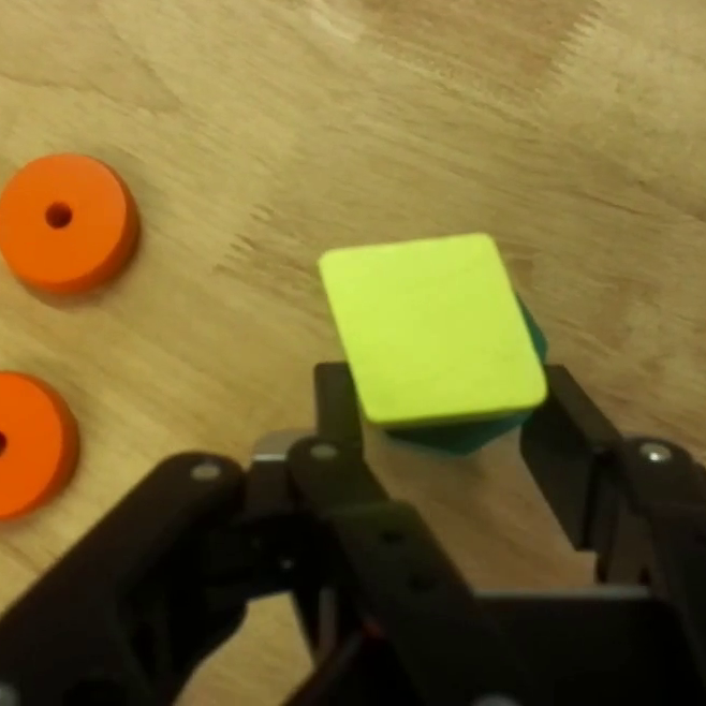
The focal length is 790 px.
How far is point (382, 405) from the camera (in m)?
0.146
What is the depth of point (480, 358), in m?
0.148
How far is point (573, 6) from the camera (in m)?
0.219
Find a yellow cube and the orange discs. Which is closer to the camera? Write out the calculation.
Yellow cube: at (436, 332), depth ≈ 15.1 cm
Orange discs: at (62, 222), depth ≈ 21.1 cm
Depths: 15.1 < 21.1
Answer: yellow cube
